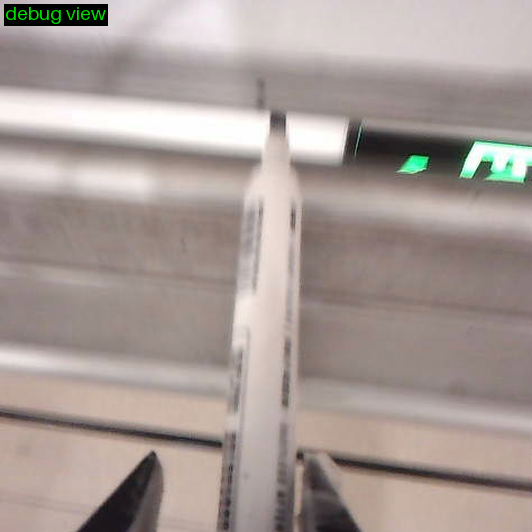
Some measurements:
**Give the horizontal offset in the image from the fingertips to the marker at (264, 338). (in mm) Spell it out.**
right by six millimetres

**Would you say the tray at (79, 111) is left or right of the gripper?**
left

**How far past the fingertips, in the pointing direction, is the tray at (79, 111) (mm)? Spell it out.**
eighty-two millimetres

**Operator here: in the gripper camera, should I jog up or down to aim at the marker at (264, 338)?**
up

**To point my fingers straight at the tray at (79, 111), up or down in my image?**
up

